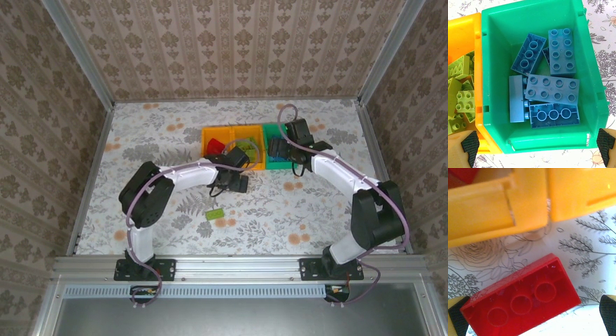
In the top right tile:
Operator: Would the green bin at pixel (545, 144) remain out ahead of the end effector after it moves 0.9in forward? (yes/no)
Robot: yes
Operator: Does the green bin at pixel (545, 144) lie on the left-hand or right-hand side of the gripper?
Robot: right
